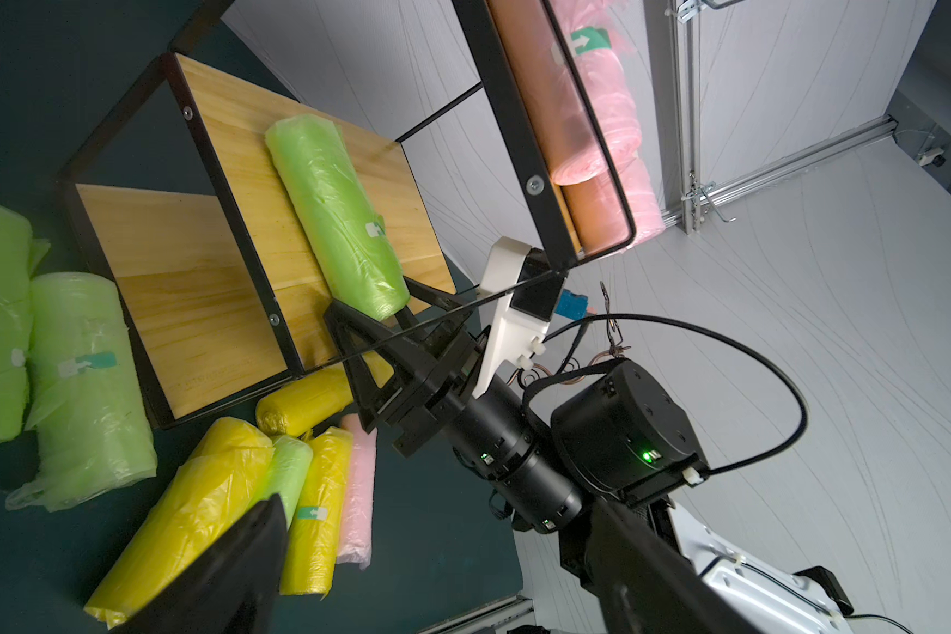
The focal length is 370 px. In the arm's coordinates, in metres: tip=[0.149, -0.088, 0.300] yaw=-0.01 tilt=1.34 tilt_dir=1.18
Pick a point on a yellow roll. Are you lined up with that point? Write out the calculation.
Yellow roll: at (320, 507)
Going straight down, the gripper lands at: (32, 577)
Offset right in the image ≈ 0.175 m
Offset up in the image ≈ 0.063 m
Image right, in the arm's axes = (cos(yaw), sin(yaw)) = (cos(-0.01), sin(-0.01)) = (1.000, -0.010)
Image up, in the arm's axes = (-sin(yaw), cos(yaw)) = (0.010, 1.000)
Move = offset right * image right + offset up * image up = 0.175 * (1.000, -0.010) + 0.063 * (0.010, 1.000) = (0.176, 0.061) m
Goal = tip + move = (0.149, -0.088) + (0.176, 0.061) = (0.325, -0.027) m
Length of the move = sqrt(0.176^2 + 0.061^2) = 0.186 m
Lined up (within 0.02 m)? 0.186 >= 0.02, so no
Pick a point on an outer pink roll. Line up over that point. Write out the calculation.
Outer pink roll: at (356, 523)
Going straight down, the gripper lands at: (32, 577)
Offset right in the image ≈ 0.226 m
Offset up in the image ≈ 0.057 m
Image right, in the arm's axes = (cos(yaw), sin(yaw)) = (cos(-0.01), sin(-0.01)) = (1.000, -0.010)
Image up, in the arm's axes = (-sin(yaw), cos(yaw)) = (0.010, 1.000)
Move = offset right * image right + offset up * image up = 0.226 * (1.000, -0.010) + 0.057 * (0.010, 1.000) = (0.227, 0.055) m
Goal = tip + move = (0.149, -0.088) + (0.227, 0.055) = (0.376, -0.033) m
Length of the move = sqrt(0.227^2 + 0.055^2) = 0.234 m
Lined up before the move (within 0.02 m)? 0.234 >= 0.02, so no
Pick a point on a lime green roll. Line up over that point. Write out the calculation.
Lime green roll: at (342, 223)
Going straight down, the gripper lands at: (32, 577)
Offset right in the image ≈ 0.015 m
Offset up in the image ≈ 0.191 m
Image right, in the arm's axes = (cos(yaw), sin(yaw)) = (cos(-0.01), sin(-0.01)) = (1.000, -0.010)
Image up, in the arm's axes = (-sin(yaw), cos(yaw)) = (0.010, 1.000)
Move = offset right * image right + offset up * image up = 0.015 * (1.000, -0.010) + 0.191 * (0.010, 1.000) = (0.017, 0.191) m
Goal = tip + move = (0.149, -0.088) + (0.017, 0.191) = (0.166, 0.103) m
Length of the move = sqrt(0.017^2 + 0.191^2) = 0.192 m
Lined up before the move (within 0.02 m)? 0.192 >= 0.02, so no
